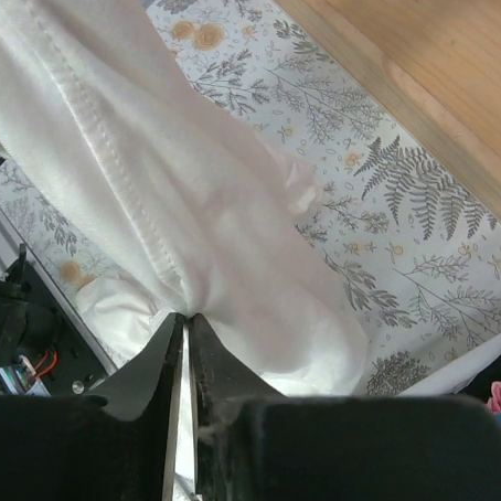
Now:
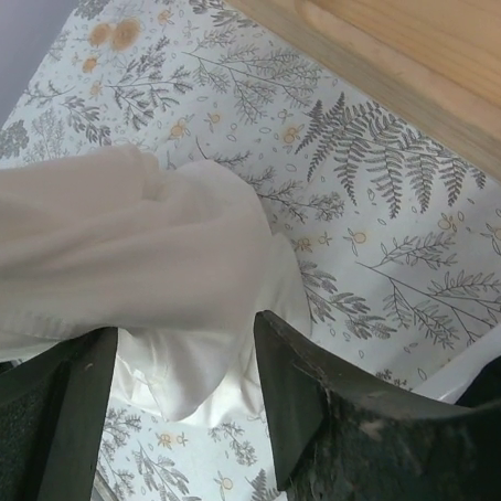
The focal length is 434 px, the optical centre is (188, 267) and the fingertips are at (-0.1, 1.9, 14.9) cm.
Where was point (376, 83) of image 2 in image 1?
[433, 136]
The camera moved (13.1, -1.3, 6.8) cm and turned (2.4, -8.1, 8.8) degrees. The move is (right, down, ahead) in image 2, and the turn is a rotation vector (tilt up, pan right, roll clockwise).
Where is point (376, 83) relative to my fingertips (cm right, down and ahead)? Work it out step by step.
Match in image 1: (433, 136)
Lens distortion: small
With the camera's turn undone = (433, 136) rotated by (-2.4, 8.1, -8.8) degrees = (492, 101)
Parallax in x = 492 − 376 = 116 px
Pixels from centre = 492 − 188 = 304 px
Depth = (focal length × move right − pixels from centre × move ahead) ÷ parallax = (434 × 13.1 − 304 × 6.8) ÷ 116 = (5685.4 − 2067.2) ÷ 116 = 3618.2 ÷ 116 = 31.2 cm
Right of the camera ≈ 13.7 cm
Down from the camera ≈ -13.4 cm
Offset = (right, down, depth) − fingertips = (13.7, -13.4, 31.2) − (-0.1, 1.9, 14.9) = (13.8, -15.3, 16.3) cm
Between the fingers? no
